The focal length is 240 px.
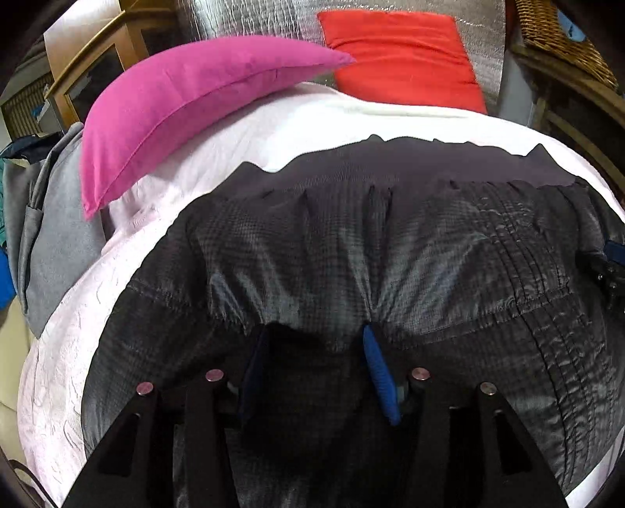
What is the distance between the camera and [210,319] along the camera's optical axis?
118 millimetres

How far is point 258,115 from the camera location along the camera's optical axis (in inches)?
10.74

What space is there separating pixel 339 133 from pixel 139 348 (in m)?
0.32

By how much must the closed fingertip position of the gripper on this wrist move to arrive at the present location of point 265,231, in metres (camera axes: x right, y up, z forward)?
(-0.027, 0.056, 0.009)

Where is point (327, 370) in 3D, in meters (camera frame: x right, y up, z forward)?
(0.007, -0.047, 0.103)

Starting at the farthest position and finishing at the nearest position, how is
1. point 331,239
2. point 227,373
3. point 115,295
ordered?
point 115,295
point 331,239
point 227,373

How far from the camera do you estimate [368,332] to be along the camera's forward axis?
10.1cm

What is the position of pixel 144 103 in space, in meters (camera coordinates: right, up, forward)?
(-0.178, 0.175, 0.161)

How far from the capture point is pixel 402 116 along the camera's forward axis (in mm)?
320

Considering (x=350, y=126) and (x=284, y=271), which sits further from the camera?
(x=350, y=126)

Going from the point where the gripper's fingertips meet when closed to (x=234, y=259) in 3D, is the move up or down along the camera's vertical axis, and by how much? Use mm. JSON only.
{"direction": "up", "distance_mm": 40}

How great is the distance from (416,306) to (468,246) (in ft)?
0.14

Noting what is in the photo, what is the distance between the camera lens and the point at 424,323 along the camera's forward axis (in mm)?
101

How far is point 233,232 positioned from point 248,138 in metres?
0.20

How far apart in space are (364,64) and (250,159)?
387 mm

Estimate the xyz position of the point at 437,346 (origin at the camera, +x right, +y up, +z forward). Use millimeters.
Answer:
(57, -35, 94)

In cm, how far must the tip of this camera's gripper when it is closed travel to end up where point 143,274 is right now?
11.9

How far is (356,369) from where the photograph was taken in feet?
0.33

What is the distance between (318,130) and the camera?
28.1 centimetres

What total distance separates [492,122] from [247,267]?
0.52 metres

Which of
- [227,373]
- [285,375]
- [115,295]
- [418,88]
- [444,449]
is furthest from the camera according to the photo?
[418,88]

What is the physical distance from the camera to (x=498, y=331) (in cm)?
8.4

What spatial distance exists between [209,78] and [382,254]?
0.848 feet

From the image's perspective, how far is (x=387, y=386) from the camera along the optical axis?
7.3cm

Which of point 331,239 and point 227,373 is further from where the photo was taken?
point 331,239

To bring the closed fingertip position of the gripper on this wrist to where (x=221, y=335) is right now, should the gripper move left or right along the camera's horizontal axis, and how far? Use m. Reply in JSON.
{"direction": "left", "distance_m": 0.046}
